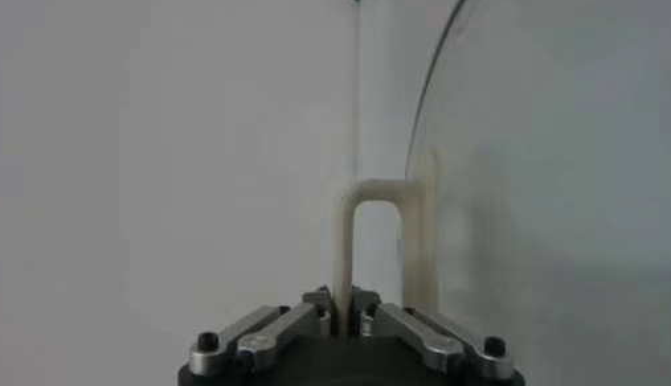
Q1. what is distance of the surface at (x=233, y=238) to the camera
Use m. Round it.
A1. ~0.55 meters.

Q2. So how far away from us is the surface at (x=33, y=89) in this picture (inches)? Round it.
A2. ~21 inches.

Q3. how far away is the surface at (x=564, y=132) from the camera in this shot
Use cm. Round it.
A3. ~20 centimeters.

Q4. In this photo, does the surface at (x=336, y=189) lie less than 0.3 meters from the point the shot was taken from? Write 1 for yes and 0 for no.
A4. 0

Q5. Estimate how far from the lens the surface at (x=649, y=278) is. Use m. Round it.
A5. ~0.15 meters.

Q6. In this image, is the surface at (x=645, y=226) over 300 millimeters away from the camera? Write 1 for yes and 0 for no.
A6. 0

